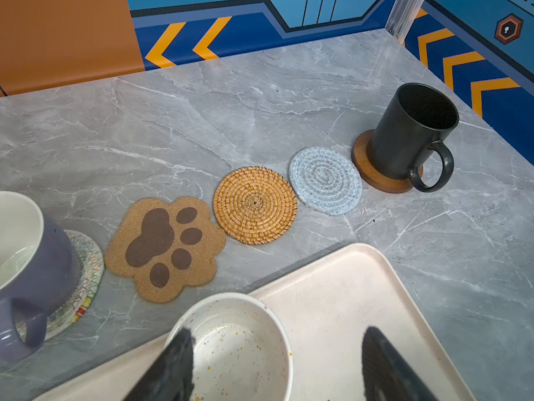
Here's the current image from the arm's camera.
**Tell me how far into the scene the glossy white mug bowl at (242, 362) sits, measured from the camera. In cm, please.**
27.0 cm

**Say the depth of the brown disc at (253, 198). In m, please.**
0.369 m

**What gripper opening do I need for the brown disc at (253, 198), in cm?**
10.5 cm

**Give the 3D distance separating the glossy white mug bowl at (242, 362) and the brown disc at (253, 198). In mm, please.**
171 mm

